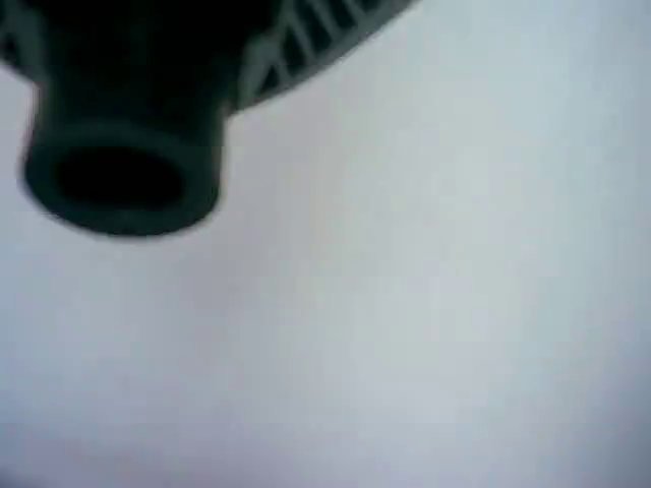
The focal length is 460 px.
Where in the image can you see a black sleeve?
(121, 173)

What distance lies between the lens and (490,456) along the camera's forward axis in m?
0.247
